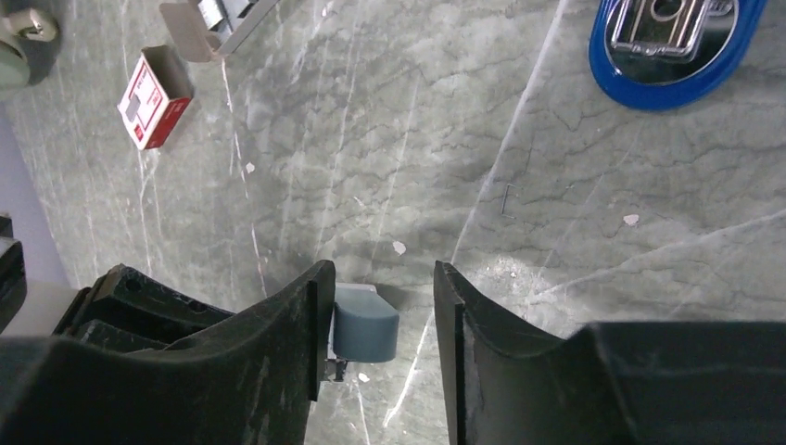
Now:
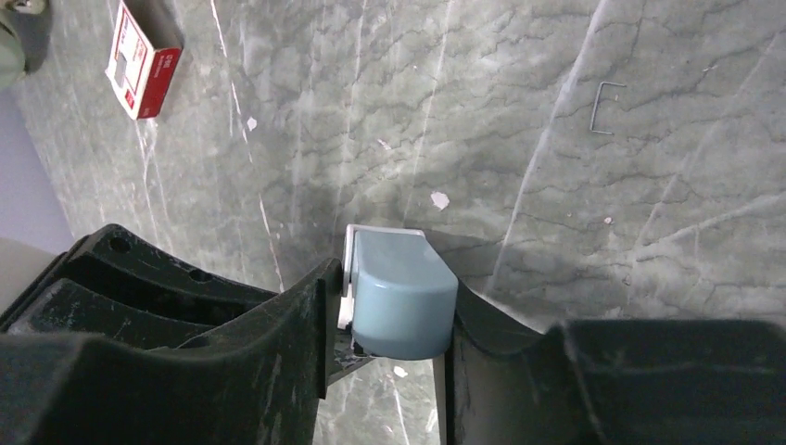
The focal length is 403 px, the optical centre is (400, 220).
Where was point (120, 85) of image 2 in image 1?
[131, 120]
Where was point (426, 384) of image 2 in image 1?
[384, 388]
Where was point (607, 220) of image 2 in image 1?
[512, 274]
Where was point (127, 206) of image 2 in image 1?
[119, 218]
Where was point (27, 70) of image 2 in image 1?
[27, 86]
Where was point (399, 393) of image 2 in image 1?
[361, 395]
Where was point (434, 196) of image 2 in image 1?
[395, 244]
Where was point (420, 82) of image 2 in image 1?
[387, 161]
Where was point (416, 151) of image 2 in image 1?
[383, 210]
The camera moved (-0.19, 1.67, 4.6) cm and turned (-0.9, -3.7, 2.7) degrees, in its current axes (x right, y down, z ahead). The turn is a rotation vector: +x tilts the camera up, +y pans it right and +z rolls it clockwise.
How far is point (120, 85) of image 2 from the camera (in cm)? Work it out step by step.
In image 1: (131, 120)
Lens distortion: small
Without the rotation = (131, 120) rotated by (0.9, 3.7, -2.7) degrees = (162, 129)
Shift in y = 129 - 85 = 44 px
Pixels from centre = 129 - 220 = -91 px
Depth = (focal length * move down - pixels from centre * move ahead) / shift = (403 * 1.67 - (-91) * 4.6) / 44 = (673.01 - (-418.6)) / 44 = 1091.61 / 44 = 24.8 cm
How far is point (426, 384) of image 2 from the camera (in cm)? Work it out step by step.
In image 1: (384, 388)
Lens distortion: small
Without the rotation = (384, 388) rotated by (0.9, 3.7, -2.7) degrees = (418, 381)
Shift in x = 418 - 426 = -8 px, too small to triangulate
Estimated depth ≈ 18.4 cm
